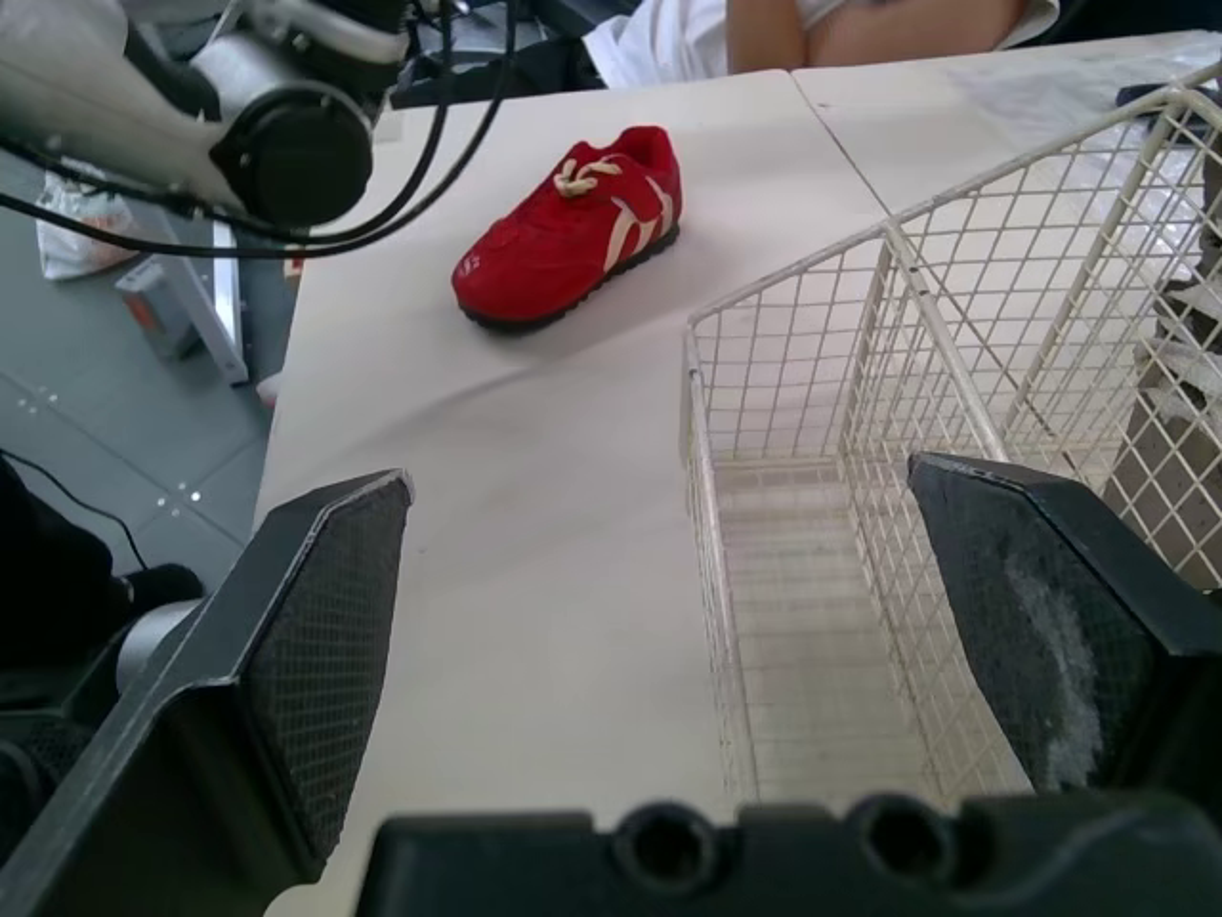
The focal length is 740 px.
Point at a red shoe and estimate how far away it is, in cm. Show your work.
Pixel: (604, 211)
Edge pixels: (459, 303), (674, 160)
Size in the image = √((674 − 459)² + (303 − 160)²) = 258 px
True size ≈ 15.4 cm
Depth = focal length × true size ÷ size in the image = 740 × 15.4 ÷ 258 = 44.2 cm
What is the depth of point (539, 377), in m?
0.41
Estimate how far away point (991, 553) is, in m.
0.08
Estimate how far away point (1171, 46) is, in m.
0.65
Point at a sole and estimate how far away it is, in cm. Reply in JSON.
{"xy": [503, 325], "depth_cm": 41.9}
